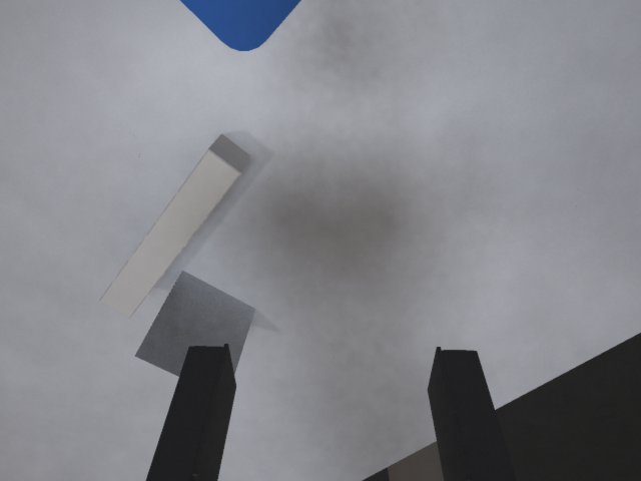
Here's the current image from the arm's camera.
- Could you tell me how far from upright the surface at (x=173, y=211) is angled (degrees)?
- Approximately 90°
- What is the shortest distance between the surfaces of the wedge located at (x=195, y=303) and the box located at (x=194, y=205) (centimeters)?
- Approximately 1.1 centimeters
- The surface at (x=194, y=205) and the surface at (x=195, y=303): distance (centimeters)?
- Approximately 8.1 centimeters
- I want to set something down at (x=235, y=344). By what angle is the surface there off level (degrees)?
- Approximately 78°
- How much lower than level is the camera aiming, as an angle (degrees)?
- Approximately 65°
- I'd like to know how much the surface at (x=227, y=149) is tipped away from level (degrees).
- Approximately 90°
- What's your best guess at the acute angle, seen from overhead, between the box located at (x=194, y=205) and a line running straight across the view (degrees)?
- Approximately 51°
